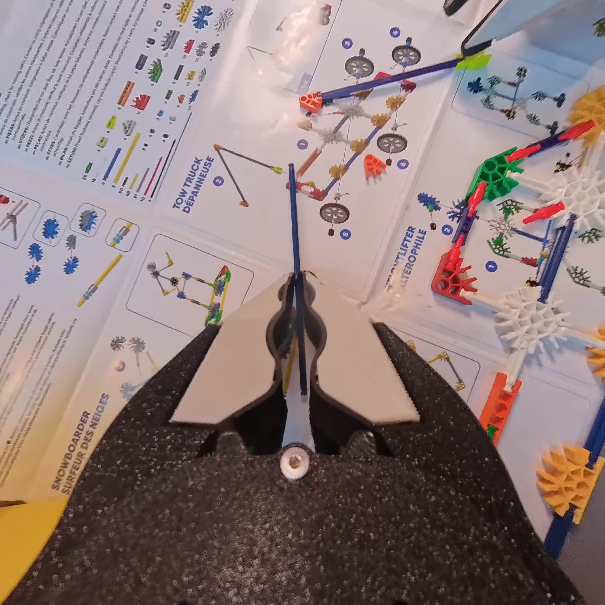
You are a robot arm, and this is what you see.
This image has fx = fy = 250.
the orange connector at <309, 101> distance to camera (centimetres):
16.3
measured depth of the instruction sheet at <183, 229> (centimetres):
16.2
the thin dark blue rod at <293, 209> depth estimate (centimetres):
15.7
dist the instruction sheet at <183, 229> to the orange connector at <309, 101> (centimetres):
11.5
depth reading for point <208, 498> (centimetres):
4.7
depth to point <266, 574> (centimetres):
3.9
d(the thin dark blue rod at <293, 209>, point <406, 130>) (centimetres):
8.8
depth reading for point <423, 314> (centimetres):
15.3
